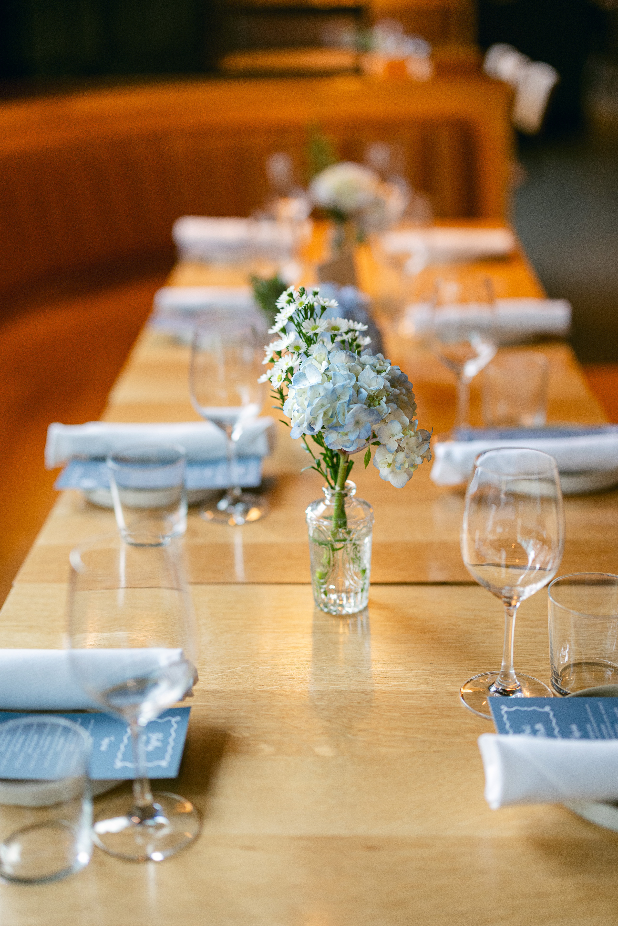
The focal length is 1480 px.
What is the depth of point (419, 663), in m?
1.170
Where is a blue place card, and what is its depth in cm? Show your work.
Location: (193, 475)
Opposite edges: (57, 477), (261, 471)
Size in pixels = √((261 − 57)² + (477 − 471)²) = 204 px
Actual size ≈ 20.3 cm
Depth = focal length × actual size / size in pixels = 1480 × 20.3 / 204 = 147.3 cm
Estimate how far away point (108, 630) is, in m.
1.013
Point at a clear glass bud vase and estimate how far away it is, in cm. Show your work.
Location: (340, 549)
Opposite edges: (341, 613), (346, 482)
Size in pixels = √((346 − 341)² + (613 − 482)²) = 131 px
Actual size ≈ 10.9 cm
Depth = focal length × actual size / size in pixels = 1480 × 10.9 / 131 = 123.1 cm
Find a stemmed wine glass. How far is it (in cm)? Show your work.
Location: (135, 672)
Opposite edges: (119, 533), (149, 858)
Size in pixels = √((149 − 119)² + (858 − 533)²) = 326 px
Actual size ≈ 22.3 cm
Depth = focal length × actual size / size in pixels = 1480 × 22.3 / 326 = 101.2 cm
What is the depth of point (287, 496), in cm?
146.9
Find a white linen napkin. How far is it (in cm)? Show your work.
Location: (155, 433)
Opposite edges: (47, 441), (273, 437)
Size in pixels = √((273 − 47)² + (441 − 437)²) = 226 px
Actual size ≈ 23.1 cm
Depth = focal length × actual size / size in pixels = 1480 × 23.1 / 226 = 151.3 cm
